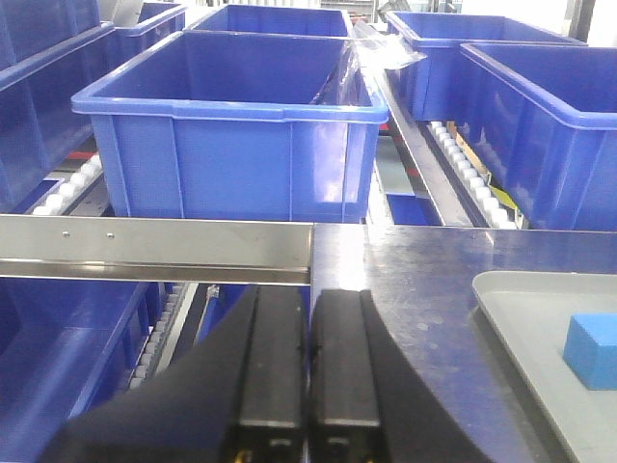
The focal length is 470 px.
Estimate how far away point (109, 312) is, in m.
1.14
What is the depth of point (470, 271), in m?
0.46
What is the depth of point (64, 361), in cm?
105.9
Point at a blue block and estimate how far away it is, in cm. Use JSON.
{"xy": [600, 350], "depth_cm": 29.5}
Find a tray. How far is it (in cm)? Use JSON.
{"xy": [501, 300], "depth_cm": 40.4}
